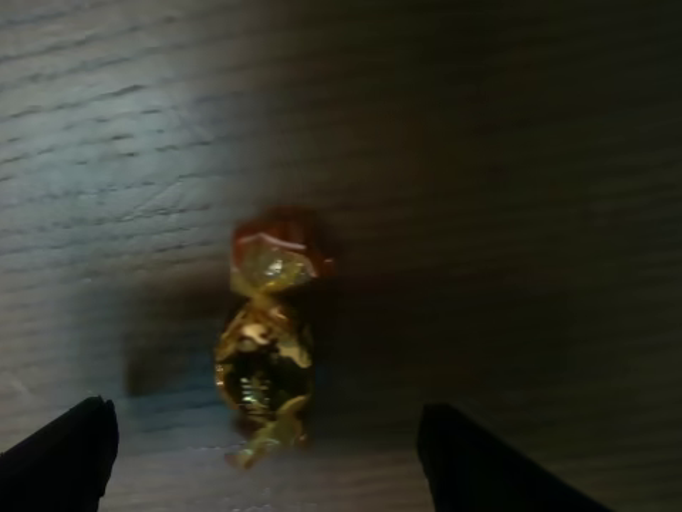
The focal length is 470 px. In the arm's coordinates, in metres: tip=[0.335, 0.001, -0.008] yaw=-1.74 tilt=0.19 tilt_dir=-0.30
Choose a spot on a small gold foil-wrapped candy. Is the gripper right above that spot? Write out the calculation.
Small gold foil-wrapped candy: pixel (264, 342)
Going straight down, the gripper lands at: (274, 403)
Offset right in the image ≈ -0.003 m
Offset up in the image ≈ 0.016 m
Image right, in the arm's axes = (cos(yaw), sin(yaw)) = (cos(-1.74), sin(-1.74)) = (-0.168, -0.986)
Image up, in the arm's axes = (-sin(yaw), cos(yaw)) = (0.986, -0.168)
Move = offset right · image right + offset up · image up = -0.003 · (-0.168, -0.986) + 0.016 · (0.986, -0.168) = (0.016, 0.000) m
Target = tip + move = (0.335, 0.001) + (0.016, 0.000) = (0.351, 0.001) m
Distance to move = √(0.016² + 0.000²) = 0.016 m
Lined up (within 0.02 m)? 0.016 < 0.02, so yes
